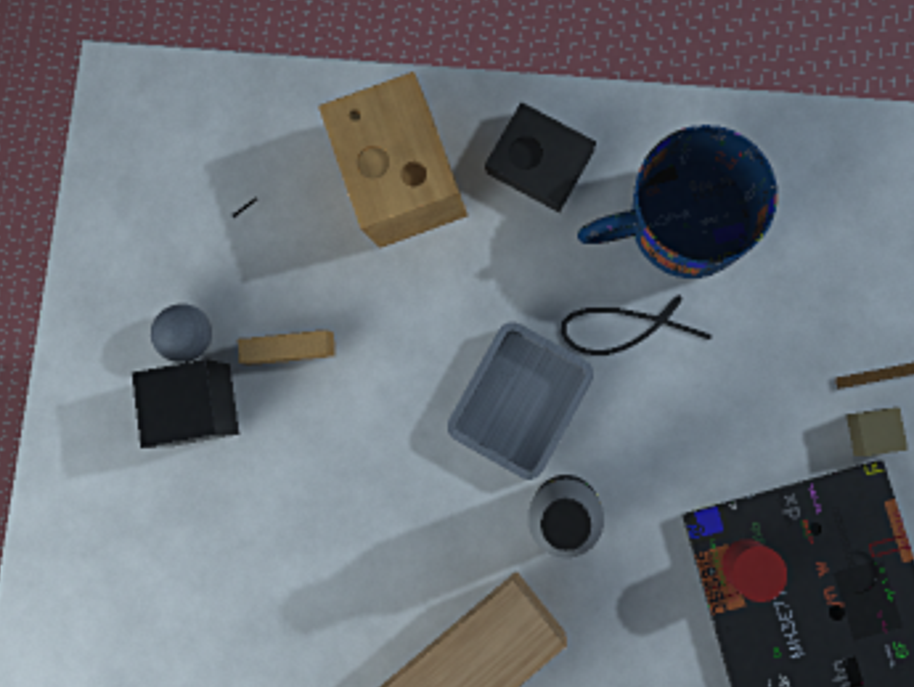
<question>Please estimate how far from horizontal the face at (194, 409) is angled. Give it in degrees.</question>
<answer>0 deg</answer>
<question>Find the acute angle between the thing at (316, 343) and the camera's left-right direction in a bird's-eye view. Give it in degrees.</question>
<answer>5 deg</answer>
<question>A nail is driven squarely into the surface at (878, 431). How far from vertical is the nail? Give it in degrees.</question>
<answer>1 deg</answer>
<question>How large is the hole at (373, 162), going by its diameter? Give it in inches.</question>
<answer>1 inch</answer>
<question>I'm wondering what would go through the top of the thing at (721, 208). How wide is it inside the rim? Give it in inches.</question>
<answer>4 inches</answer>
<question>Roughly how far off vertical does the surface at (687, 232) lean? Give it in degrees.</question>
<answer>90 deg</answer>
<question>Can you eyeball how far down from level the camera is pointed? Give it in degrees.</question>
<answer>82 deg</answer>
